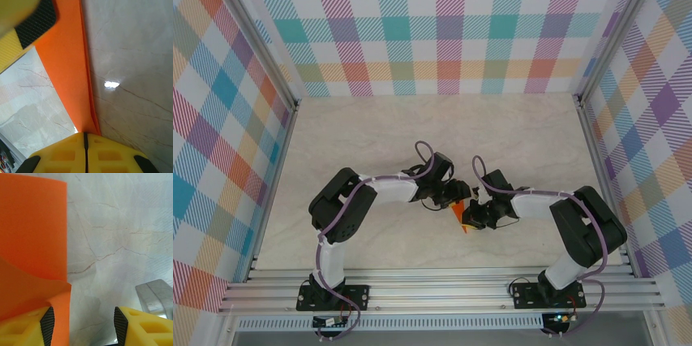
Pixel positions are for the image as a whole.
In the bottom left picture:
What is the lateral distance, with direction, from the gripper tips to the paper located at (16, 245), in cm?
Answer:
Looks like 3.4 centimeters to the left.
